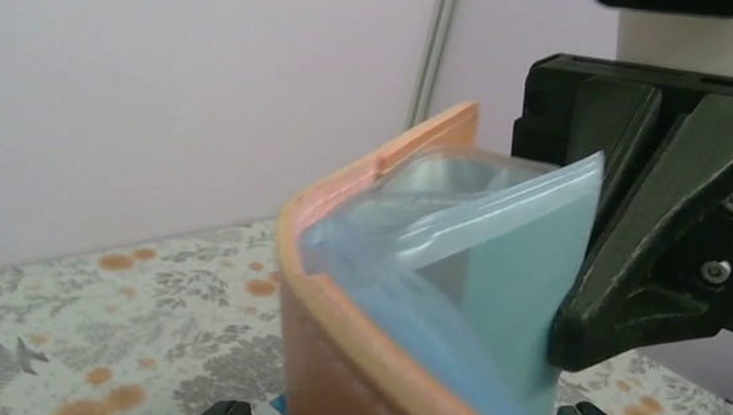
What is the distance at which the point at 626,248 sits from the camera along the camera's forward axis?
11.4cm

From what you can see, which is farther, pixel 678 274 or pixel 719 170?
pixel 678 274

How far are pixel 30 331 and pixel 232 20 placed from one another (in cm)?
42.7

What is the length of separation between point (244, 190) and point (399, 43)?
1.188ft

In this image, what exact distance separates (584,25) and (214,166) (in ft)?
1.910

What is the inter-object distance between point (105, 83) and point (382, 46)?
44.5cm

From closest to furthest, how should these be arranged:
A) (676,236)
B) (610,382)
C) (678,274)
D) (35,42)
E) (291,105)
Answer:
(676,236) → (678,274) → (35,42) → (610,382) → (291,105)

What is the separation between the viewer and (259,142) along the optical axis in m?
0.842

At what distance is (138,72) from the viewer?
0.676 meters

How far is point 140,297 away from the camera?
2.149 feet

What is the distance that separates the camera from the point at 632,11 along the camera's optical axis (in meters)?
0.148

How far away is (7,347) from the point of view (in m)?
0.542

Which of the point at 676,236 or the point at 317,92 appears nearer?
the point at 676,236

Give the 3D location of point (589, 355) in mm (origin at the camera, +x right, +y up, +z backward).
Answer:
(46, -30, -113)

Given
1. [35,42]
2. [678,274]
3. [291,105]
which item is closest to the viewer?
[678,274]

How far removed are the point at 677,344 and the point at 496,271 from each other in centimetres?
86.1

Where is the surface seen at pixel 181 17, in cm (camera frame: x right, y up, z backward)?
(-21.7, 22.3, -68.4)

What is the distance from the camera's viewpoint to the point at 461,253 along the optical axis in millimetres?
87

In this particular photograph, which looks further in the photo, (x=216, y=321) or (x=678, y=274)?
(x=216, y=321)

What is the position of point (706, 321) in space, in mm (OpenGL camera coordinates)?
(91, -30, -145)

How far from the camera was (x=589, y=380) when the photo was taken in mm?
686

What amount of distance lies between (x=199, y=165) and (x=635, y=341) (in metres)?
0.724

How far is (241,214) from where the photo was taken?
2.867 feet
